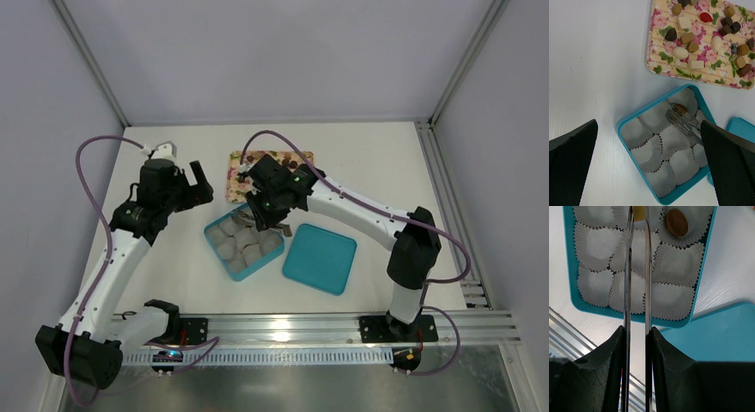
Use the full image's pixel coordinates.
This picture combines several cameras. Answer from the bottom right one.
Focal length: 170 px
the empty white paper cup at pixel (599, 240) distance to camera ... 25.9 centimetres
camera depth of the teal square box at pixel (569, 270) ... 23.6 centimetres
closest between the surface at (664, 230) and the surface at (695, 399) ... the surface at (695, 399)
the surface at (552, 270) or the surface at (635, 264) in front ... the surface at (635, 264)
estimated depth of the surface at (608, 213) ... 24.2 centimetres
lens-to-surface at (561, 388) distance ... 3.1 centimetres
